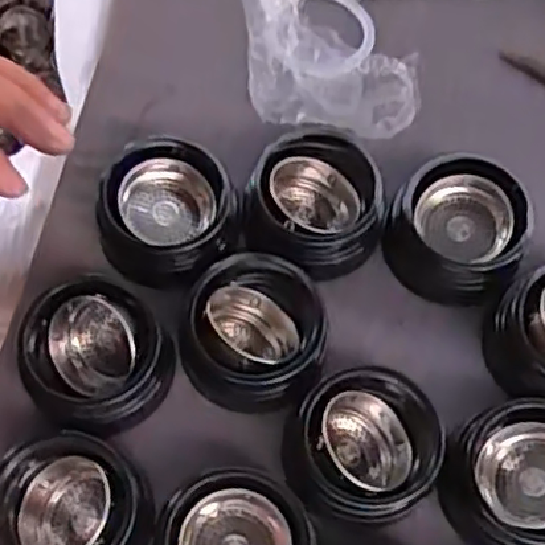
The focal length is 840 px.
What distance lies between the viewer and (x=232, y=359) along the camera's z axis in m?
0.346

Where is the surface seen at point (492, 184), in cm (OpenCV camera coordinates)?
(10.0, -4.0, 38.6)

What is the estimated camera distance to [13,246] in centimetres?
59.8

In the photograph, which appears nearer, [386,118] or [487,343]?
[487,343]

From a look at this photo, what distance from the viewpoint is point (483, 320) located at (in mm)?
386

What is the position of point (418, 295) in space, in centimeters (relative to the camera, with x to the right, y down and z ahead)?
(6.8, 1.1, 39.4)

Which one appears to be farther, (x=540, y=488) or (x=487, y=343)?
(x=487, y=343)

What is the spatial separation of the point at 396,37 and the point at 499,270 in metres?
0.153

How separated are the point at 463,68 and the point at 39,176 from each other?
0.322 metres

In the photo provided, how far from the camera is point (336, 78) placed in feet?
1.422

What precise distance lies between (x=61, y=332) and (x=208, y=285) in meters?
0.069

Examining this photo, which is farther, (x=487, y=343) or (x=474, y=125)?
(x=474, y=125)

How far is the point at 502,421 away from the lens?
35.0 cm

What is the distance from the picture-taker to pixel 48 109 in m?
0.325

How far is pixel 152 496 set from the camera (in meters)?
0.349

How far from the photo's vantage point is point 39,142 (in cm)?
32.1

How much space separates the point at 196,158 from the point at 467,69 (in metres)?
0.153

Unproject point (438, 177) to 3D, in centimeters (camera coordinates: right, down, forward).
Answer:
(7.6, -4.3, 38.9)

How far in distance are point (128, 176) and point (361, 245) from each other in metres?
0.112

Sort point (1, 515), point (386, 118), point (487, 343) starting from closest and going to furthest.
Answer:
1. point (1, 515)
2. point (487, 343)
3. point (386, 118)

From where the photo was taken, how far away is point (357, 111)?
1.394ft

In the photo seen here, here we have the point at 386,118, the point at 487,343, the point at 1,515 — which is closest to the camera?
the point at 1,515

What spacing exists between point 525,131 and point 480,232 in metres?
0.069
